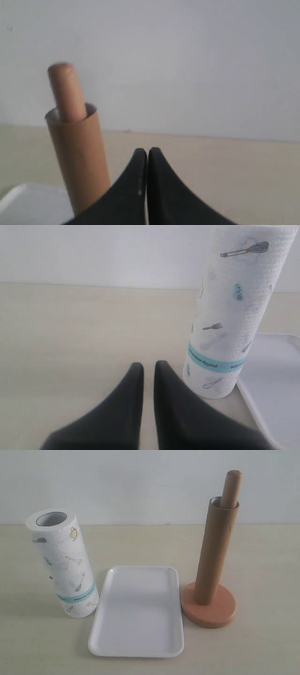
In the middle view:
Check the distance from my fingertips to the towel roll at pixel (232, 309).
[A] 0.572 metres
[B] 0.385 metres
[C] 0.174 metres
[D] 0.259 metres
C
